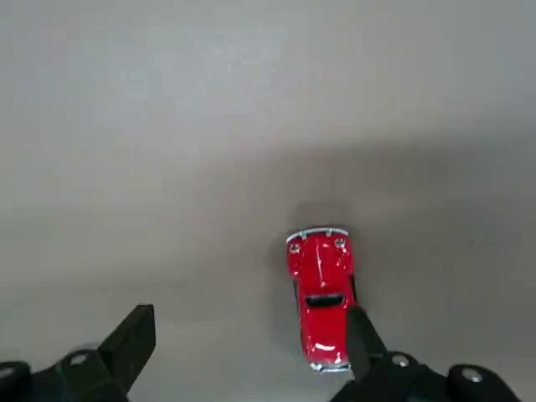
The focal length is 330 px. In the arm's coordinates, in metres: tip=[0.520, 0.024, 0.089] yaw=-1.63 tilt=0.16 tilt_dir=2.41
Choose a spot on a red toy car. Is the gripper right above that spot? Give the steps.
Red toy car: pixel (319, 251)
Going straight down, the gripper lands at: (272, 243)
Offset right in the picture: about 0.035 m
Offset up in the picture: about 0.004 m
Picture right, in the arm's axes = (cos(yaw), sin(yaw)) = (cos(-1.63), sin(-1.63)) = (-0.059, -0.998)
Picture up, in the arm's axes = (-sin(yaw), cos(yaw)) = (0.998, -0.059)
Move = offset right * picture right + offset up * picture up = 0.035 * (-0.059, -0.998) + 0.004 * (0.998, -0.059) = (0.002, -0.035) m
Goal = tip + move = (0.520, 0.024) + (0.002, -0.035) = (0.522, -0.011) m
Length of the move = sqrt(0.002^2 + (-0.035)^2) = 0.035 m
Lined up (within 0.02 m)? 0.035 >= 0.02, so no
